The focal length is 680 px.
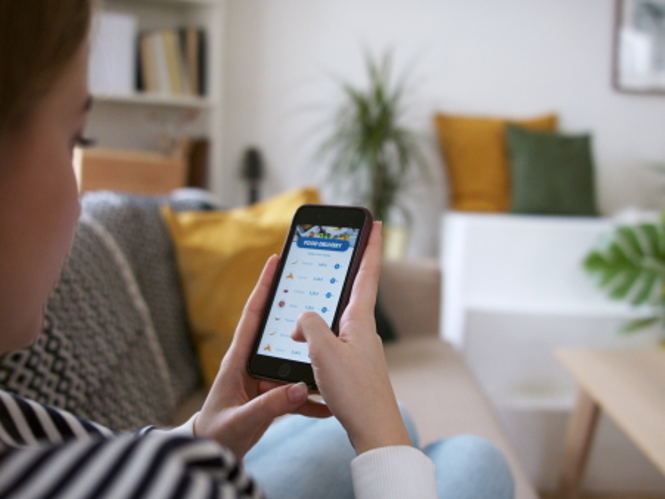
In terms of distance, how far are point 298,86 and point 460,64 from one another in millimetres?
752

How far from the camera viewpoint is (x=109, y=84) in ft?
8.58

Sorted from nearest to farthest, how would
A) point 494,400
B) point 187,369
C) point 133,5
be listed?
point 187,369, point 494,400, point 133,5

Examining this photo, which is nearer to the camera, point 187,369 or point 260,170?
point 187,369

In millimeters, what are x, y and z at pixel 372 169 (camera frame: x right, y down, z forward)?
(165, -332, 2813)

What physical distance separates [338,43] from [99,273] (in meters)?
2.25

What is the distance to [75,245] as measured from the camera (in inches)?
42.4

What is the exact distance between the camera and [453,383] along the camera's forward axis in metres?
1.46

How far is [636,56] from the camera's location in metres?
3.16

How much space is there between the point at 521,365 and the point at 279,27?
1.81 meters

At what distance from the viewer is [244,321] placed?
572mm

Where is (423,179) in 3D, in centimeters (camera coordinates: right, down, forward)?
(42, -32, 312)

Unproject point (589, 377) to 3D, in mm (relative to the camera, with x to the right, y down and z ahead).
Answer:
(552, 274, 1459)

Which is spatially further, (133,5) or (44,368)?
(133,5)

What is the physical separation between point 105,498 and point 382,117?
2.62 meters

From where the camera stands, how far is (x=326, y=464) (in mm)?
713

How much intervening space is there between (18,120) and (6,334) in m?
0.13

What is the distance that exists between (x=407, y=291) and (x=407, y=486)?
4.56 ft

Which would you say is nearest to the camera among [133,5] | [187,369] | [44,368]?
[44,368]

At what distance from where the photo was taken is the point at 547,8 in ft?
10.2

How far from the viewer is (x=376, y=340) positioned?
528mm

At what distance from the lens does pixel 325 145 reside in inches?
115

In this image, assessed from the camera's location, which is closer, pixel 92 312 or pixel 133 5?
pixel 92 312
